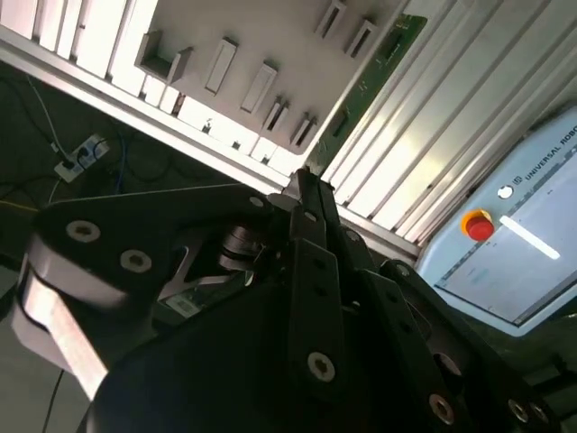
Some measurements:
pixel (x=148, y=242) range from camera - 80 mm.
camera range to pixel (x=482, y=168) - 438 mm.
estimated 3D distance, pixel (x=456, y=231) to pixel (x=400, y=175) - 100 mm.
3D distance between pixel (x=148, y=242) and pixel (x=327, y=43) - 346 mm.
